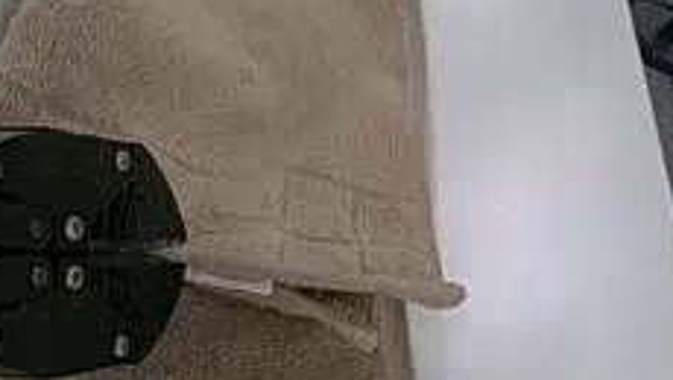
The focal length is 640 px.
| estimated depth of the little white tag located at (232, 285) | 22.0 centimetres. |
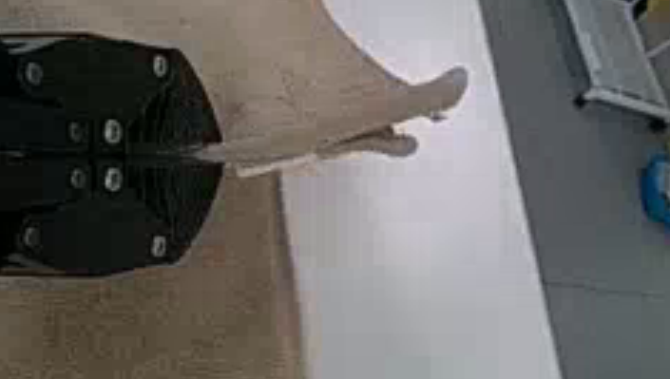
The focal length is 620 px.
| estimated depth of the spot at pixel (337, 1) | 45.1 centimetres. |
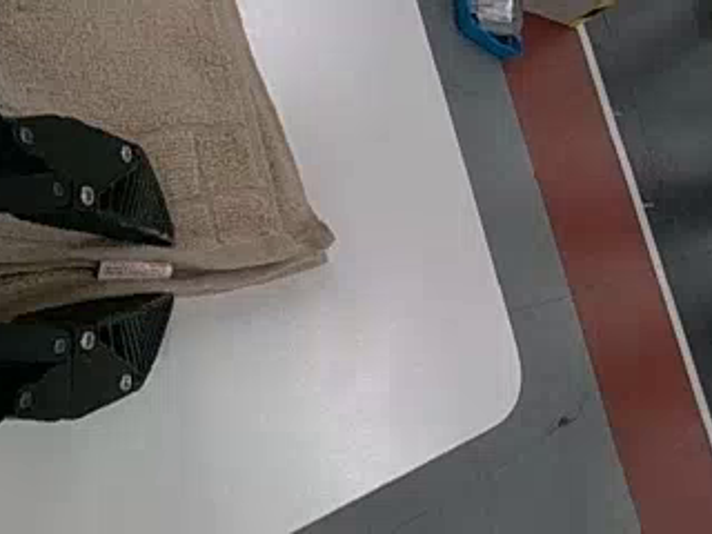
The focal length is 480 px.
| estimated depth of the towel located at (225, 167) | 21.7 centimetres. |
